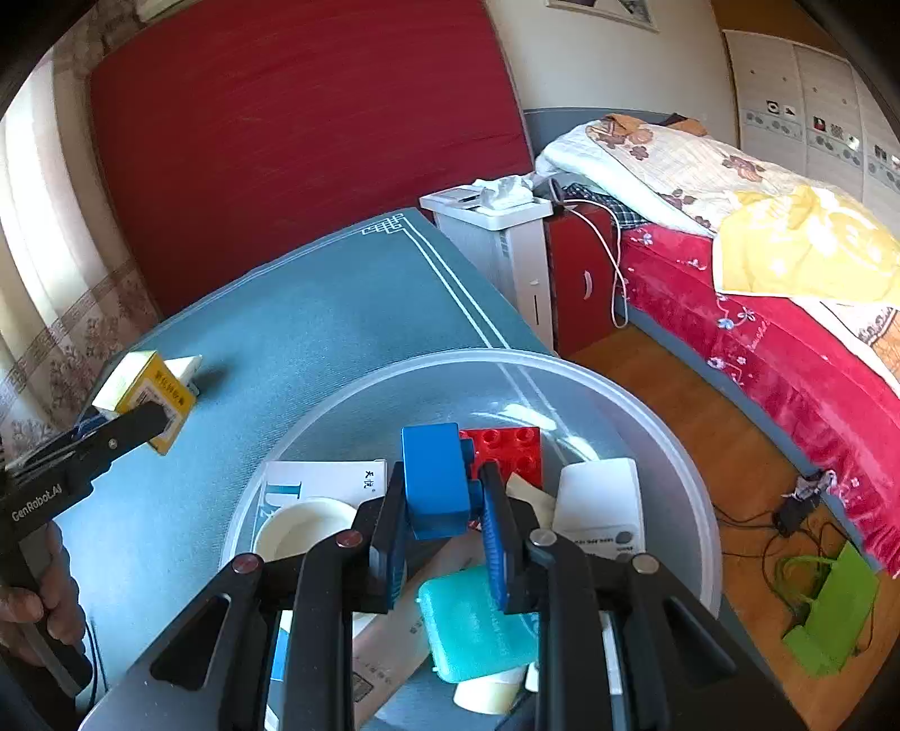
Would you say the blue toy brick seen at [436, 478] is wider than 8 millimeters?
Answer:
yes
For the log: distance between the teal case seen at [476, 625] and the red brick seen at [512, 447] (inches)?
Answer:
3.5 inches
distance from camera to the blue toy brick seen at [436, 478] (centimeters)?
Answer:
10.5 centimeters
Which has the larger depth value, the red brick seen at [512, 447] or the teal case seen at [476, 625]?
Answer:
the red brick
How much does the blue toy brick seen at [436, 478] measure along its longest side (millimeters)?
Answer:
39 millimeters
